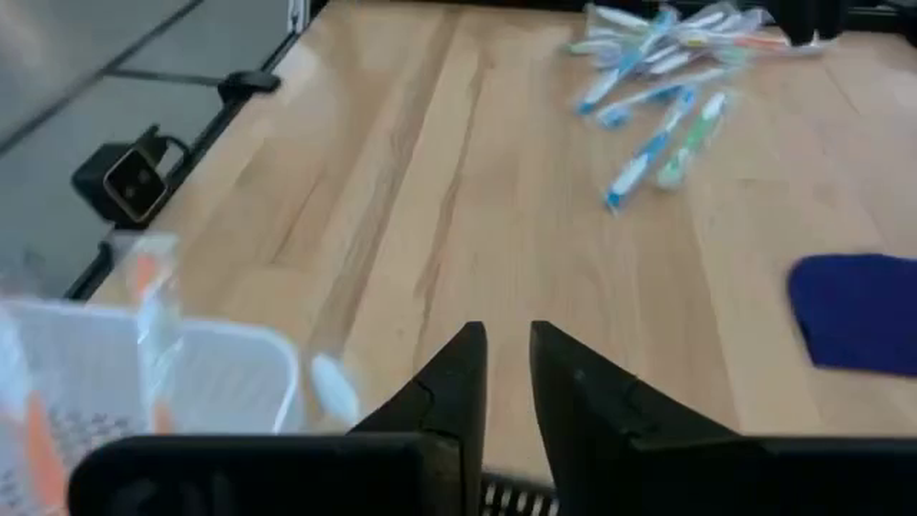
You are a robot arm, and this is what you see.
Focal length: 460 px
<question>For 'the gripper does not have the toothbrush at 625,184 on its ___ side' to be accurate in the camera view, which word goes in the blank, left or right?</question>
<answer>Left.</answer>
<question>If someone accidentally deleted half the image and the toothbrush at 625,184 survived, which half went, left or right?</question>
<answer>Left.</answer>
